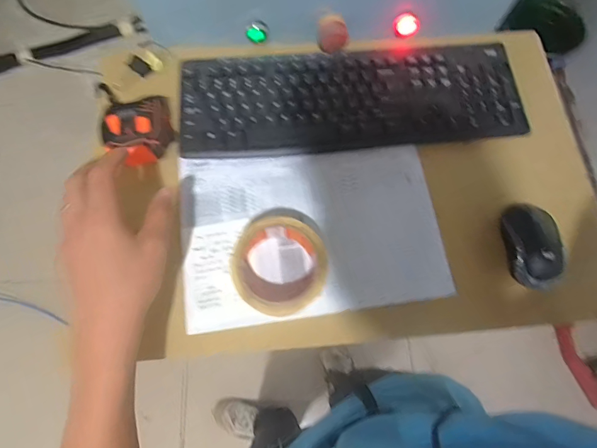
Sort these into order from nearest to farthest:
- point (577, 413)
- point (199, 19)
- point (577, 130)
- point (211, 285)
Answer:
point (211, 285)
point (199, 19)
point (577, 413)
point (577, 130)

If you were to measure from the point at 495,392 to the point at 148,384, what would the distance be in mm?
1248

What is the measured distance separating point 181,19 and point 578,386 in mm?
1714

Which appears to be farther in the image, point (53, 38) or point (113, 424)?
point (53, 38)

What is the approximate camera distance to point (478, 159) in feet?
1.57

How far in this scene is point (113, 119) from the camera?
430mm

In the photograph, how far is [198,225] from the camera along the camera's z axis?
44.2 cm

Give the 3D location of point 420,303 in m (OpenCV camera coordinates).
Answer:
(0.138, 0.088, 0.441)

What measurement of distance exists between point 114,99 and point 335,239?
342mm

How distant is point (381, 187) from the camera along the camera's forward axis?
0.46 metres

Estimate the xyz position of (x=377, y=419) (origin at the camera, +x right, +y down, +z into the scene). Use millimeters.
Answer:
(92, 227, 466)

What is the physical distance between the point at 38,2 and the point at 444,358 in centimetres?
261.9

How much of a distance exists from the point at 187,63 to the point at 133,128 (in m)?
0.12

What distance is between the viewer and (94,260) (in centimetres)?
30.8

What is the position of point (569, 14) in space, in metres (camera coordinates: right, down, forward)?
(1.109, -0.861, 1.501)

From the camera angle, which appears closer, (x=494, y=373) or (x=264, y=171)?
(x=264, y=171)

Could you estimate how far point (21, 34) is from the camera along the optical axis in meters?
1.81

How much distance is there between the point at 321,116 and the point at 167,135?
188 mm

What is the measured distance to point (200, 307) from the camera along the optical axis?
1.361 feet

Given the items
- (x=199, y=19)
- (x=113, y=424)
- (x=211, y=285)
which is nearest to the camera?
(x=113, y=424)

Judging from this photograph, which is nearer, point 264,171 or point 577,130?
point 264,171

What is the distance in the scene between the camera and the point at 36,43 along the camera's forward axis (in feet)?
5.82

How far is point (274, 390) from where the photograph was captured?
4.761ft
